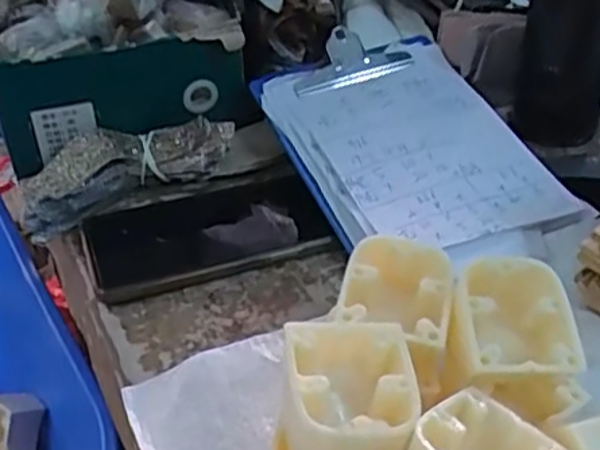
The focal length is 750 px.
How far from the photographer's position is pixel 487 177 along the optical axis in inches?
18.93

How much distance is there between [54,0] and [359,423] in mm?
405

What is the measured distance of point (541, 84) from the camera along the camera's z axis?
55.3 cm

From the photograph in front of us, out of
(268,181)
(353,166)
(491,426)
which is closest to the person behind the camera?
(491,426)

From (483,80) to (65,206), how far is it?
0.324 m

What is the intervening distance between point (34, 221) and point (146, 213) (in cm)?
7.1

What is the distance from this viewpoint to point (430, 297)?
1.162 feet

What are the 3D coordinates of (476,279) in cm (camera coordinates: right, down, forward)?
(8.0, 2.5, 34.2)

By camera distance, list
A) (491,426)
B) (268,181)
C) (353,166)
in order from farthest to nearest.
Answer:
(268,181), (353,166), (491,426)

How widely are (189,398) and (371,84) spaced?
28.0 centimetres

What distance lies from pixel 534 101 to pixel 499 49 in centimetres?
4.8

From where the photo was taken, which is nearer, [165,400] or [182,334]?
[165,400]

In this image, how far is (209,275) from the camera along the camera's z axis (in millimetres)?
444

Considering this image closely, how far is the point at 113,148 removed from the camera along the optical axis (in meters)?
0.501

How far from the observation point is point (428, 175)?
482 millimetres

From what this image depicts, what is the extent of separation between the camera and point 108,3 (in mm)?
516

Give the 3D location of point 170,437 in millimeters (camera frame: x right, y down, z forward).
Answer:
(-61, 100, 357)

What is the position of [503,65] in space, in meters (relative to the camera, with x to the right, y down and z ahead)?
(0.158, -0.124, 0.578)

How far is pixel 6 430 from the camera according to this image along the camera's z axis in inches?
21.39

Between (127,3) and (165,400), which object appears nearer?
(165,400)

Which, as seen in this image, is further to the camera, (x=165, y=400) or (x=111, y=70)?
(x=111, y=70)

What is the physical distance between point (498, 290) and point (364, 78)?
0.255 m

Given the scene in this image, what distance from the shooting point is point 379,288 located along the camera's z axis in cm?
36.2
